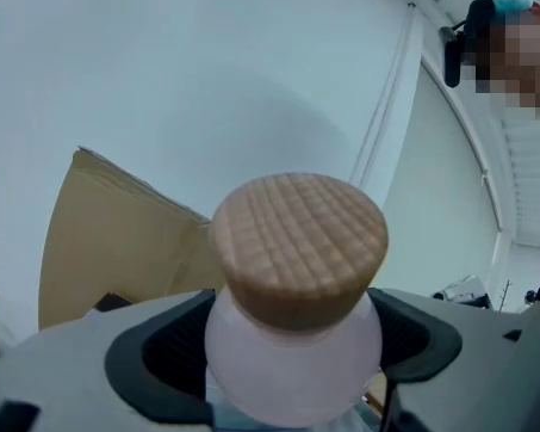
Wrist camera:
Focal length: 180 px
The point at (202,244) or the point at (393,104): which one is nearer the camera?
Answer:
point at (202,244)
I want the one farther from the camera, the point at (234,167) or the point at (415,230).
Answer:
point at (415,230)
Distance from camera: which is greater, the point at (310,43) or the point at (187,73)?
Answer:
point at (310,43)
